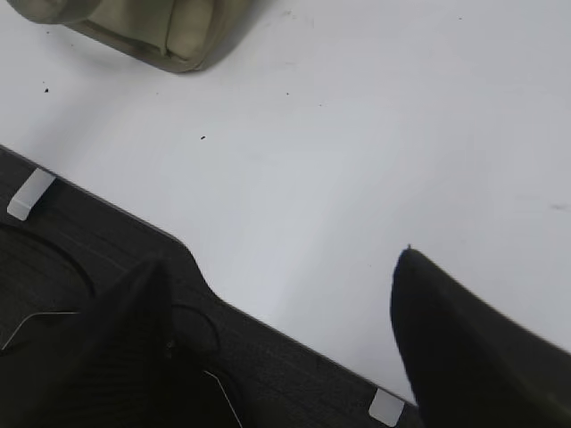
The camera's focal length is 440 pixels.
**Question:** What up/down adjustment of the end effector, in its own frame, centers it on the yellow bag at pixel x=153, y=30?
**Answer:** up: 50mm

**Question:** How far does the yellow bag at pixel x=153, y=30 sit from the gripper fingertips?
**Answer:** about 290mm

